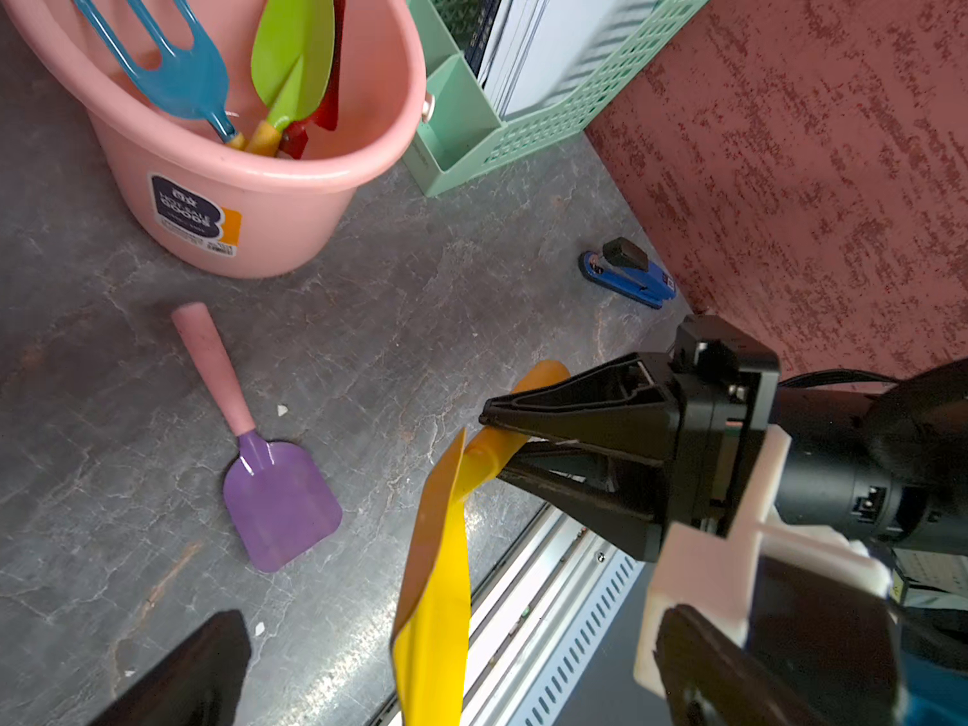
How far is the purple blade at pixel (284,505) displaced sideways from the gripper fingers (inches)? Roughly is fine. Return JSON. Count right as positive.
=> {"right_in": -5}
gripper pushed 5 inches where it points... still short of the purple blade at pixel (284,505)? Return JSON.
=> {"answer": true}
